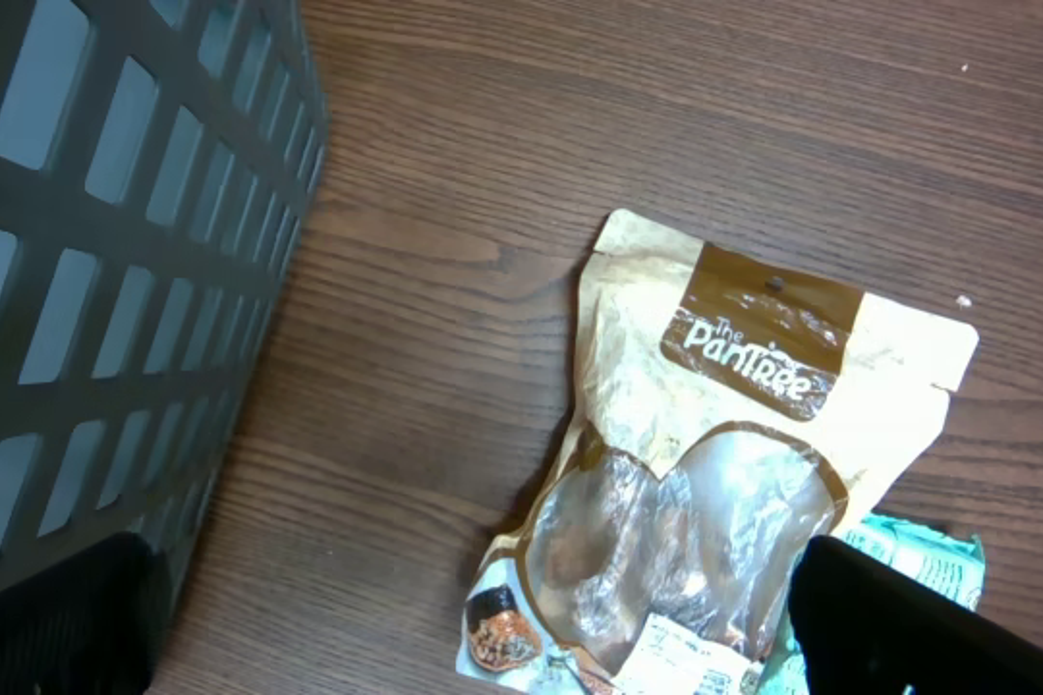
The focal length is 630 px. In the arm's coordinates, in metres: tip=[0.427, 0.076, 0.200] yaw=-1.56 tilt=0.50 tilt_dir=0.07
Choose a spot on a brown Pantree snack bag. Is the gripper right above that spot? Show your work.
Brown Pantree snack bag: at (767, 379)
Spot straight below the gripper: (469, 439)
Offset right in the image ≈ 0.125 m
Offset up in the image ≈ 0.031 m
Image right, in the arm's axes = (cos(yaw), sin(yaw)) = (cos(-1.56), sin(-1.56)) = (0.011, -1.000)
Image up, in the arm's axes = (-sin(yaw), cos(yaw)) = (1.000, 0.011)
Move = offset right * image right + offset up * image up = 0.125 * (0.011, -1.000) + 0.031 * (1.000, 0.011) = (0.032, -0.125) m
Target = tip + move = (0.427, 0.076) + (0.032, -0.125) = (0.459, -0.049) m
Length of the move = sqrt(0.032^2 + (-0.125)^2) = 0.129 m
Lined up (within 0.02 m)? 0.129 >= 0.02, so no
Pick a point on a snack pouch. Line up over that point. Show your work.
Snack pouch: at (943, 560)
Spot straight below the gripper: (469, 439)
Offset right in the image ≈ 0.202 m
Offset up in the image ≈ -0.045 m
Image right, in the arm's axes = (cos(yaw), sin(yaw)) = (cos(-1.56), sin(-1.56)) = (0.011, -1.000)
Image up, in the arm's axes = (-sin(yaw), cos(yaw)) = (1.000, 0.011)
Move = offset right * image right + offset up * image up = 0.202 * (0.011, -1.000) + (-0.045) * (1.000, 0.011) = (-0.043, -0.202) m
Target = tip + move = (0.427, 0.076) + (-0.043, -0.202) = (0.384, -0.126) m
Length of the move = sqrt((-0.043)^2 + (-0.202)^2) = 0.207 m
Lined up before moving (within 0.02 m)? 0.207 >= 0.02, so no
